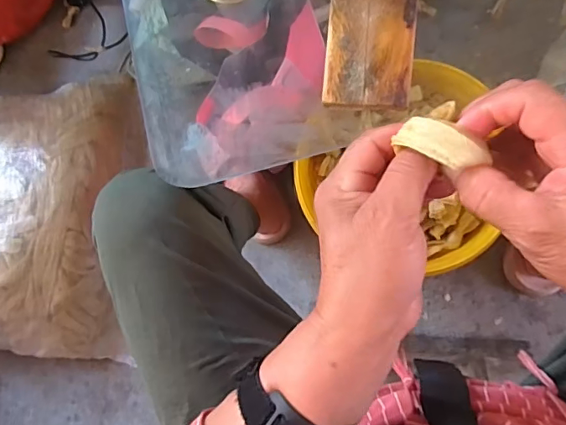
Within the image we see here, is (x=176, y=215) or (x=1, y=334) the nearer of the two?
(x=176, y=215)

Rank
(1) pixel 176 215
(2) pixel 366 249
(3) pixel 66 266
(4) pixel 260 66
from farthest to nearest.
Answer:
1. (3) pixel 66 266
2. (4) pixel 260 66
3. (1) pixel 176 215
4. (2) pixel 366 249

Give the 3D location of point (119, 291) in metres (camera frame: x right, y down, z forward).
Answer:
(-0.135, 0.063, 0.392)

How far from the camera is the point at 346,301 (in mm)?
253

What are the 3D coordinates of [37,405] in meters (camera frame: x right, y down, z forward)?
(-0.455, 0.352, 0.893)

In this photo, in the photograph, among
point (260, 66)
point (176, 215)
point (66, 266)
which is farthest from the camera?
point (66, 266)

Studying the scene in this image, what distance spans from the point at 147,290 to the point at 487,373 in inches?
21.57

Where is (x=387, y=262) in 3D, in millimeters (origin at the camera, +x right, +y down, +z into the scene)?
(51, 24, 247)

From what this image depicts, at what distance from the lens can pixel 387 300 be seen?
25.1 cm

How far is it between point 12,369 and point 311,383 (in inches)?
33.33

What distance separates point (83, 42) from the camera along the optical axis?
95.3cm

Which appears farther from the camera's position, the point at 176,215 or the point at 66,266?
the point at 66,266

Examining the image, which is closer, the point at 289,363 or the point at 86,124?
the point at 289,363

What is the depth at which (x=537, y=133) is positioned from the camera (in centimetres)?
23.0

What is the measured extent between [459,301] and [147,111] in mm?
590

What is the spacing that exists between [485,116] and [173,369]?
29.1 centimetres

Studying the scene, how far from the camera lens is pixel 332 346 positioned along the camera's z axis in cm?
25.9

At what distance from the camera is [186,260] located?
0.389 m

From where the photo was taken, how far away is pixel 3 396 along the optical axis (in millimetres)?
908

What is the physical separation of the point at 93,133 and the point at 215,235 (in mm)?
481

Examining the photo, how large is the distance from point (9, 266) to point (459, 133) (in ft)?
2.357

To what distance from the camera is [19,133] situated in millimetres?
775

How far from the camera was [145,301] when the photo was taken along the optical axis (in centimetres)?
38.4
